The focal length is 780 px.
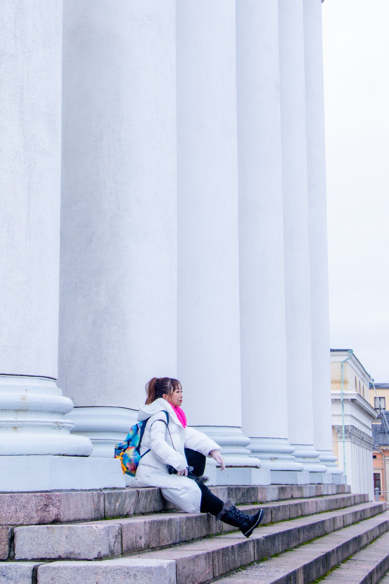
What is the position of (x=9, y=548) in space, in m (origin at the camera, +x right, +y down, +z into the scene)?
(-2.29, 3.18, 9.69)

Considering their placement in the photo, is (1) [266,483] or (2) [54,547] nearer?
(2) [54,547]

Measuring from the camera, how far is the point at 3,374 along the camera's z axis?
37.8ft

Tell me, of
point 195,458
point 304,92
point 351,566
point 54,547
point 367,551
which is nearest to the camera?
point 54,547

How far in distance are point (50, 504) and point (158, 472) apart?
401 centimetres

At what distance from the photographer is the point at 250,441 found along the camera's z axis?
1035 inches

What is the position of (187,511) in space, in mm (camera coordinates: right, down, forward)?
(-115, 3847, 13664)

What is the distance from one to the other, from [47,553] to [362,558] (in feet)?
45.3

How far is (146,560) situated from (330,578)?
7774mm

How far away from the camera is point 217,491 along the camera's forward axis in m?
18.2

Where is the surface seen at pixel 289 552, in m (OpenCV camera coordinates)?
(1.99, 5.47, 16.42)

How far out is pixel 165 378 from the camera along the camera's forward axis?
1499 centimetres

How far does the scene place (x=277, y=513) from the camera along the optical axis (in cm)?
2034

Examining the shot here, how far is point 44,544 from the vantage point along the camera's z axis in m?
9.70

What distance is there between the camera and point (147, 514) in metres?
13.1

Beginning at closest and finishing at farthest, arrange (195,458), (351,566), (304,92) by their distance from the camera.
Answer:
(195,458)
(351,566)
(304,92)

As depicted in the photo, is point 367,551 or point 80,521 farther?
point 367,551

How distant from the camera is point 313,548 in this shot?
17.7m

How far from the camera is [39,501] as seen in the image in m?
10.2

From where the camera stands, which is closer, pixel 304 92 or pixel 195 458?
pixel 195 458

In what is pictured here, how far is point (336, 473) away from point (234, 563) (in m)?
33.0

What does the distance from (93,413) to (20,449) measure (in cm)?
489

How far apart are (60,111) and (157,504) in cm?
695
